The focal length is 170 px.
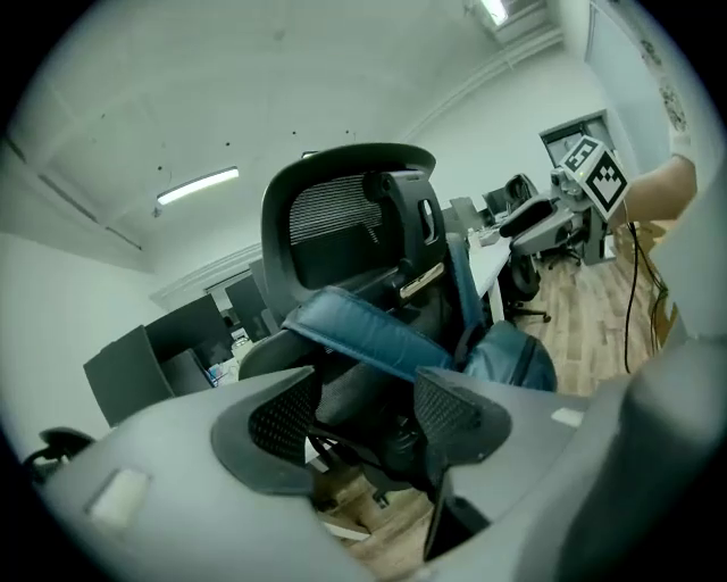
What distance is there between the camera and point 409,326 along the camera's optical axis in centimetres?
19.9

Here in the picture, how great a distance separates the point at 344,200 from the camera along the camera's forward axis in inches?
7.45

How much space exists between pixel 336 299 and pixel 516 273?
1255 mm

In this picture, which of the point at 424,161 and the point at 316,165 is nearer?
the point at 316,165

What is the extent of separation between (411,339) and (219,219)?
368.5 centimetres

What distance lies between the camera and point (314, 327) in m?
0.163

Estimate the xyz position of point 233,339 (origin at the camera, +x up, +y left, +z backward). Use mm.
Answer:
(-283, 729, -794)

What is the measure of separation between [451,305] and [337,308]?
0.191 metres

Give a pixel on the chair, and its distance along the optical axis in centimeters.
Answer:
(351, 227), 20.3 centimeters

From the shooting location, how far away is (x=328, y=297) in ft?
0.578

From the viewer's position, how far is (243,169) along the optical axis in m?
2.098

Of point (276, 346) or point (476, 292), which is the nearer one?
point (276, 346)

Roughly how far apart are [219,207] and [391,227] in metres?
3.649

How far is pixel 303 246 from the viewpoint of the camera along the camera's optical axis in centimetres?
19.2

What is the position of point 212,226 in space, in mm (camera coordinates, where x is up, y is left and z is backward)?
(1108, 2726, -2381)

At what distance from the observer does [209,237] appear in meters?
2.400

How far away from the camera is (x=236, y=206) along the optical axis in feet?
8.118

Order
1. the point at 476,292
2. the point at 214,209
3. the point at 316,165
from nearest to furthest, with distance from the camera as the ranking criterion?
the point at 316,165 < the point at 476,292 < the point at 214,209
